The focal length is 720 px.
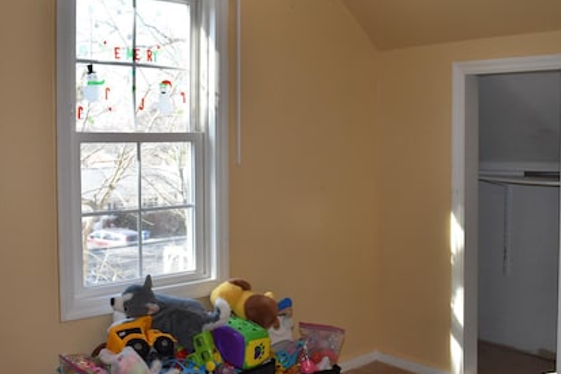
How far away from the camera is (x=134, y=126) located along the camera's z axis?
323 cm

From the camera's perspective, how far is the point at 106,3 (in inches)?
123

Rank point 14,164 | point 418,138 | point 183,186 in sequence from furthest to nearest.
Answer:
point 418,138, point 183,186, point 14,164

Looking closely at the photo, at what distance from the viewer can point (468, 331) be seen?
12.9ft

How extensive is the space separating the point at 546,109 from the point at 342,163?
1259 mm

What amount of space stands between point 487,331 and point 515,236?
2.18ft

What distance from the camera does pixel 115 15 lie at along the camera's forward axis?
3.14 metres

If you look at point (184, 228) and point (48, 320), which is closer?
point (48, 320)

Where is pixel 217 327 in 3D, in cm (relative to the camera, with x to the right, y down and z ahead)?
(-27, 60, 310)

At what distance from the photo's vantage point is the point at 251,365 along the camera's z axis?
10.1 feet

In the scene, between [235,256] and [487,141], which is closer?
[235,256]

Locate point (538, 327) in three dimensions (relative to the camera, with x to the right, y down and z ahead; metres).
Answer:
(1.57, 0.85, 4.30)

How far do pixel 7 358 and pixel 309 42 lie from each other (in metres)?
2.13

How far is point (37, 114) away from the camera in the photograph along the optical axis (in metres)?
2.86

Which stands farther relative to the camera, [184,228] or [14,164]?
[184,228]

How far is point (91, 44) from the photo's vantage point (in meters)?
3.08

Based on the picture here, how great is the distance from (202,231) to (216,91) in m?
0.67

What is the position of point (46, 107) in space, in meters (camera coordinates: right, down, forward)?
(-0.92, -0.31, 2.88)

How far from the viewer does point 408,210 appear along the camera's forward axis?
163 inches

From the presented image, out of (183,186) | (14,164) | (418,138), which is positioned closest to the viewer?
(14,164)

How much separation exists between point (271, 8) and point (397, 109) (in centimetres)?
100

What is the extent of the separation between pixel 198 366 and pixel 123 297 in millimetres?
419

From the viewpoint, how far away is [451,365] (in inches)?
156
